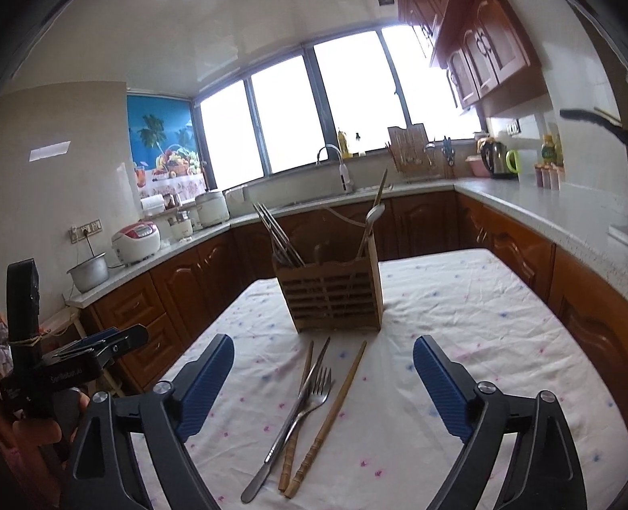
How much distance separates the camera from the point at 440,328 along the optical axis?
1.010 feet

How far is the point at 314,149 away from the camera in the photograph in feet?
6.618

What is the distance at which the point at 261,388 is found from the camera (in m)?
0.286

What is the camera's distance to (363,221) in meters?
1.342

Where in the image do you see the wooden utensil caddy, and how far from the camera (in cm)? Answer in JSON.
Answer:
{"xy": [331, 298], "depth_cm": 36.0}

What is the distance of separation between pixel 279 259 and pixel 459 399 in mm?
330

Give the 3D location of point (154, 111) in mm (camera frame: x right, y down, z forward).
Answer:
(-1477, -1341, 1640)

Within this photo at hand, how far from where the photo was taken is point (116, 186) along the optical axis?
50.68 inches

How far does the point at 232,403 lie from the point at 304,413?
0.103 meters

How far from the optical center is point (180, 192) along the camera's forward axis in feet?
6.585

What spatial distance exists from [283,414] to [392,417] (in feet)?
0.400

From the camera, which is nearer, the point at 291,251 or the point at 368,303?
the point at 368,303

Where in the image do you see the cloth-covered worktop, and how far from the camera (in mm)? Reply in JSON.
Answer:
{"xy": [457, 298], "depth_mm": 362}

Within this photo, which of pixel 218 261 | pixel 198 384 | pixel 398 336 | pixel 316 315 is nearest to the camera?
pixel 198 384

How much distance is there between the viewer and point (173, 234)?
1.581 metres

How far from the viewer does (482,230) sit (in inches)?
29.90

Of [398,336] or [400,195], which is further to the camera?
[400,195]

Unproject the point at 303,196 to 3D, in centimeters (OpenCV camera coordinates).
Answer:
(-9.0, -48.0, 200.4)

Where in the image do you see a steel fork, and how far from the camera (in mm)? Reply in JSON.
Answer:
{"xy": [305, 410], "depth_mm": 237}

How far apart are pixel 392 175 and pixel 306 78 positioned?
1.181 m
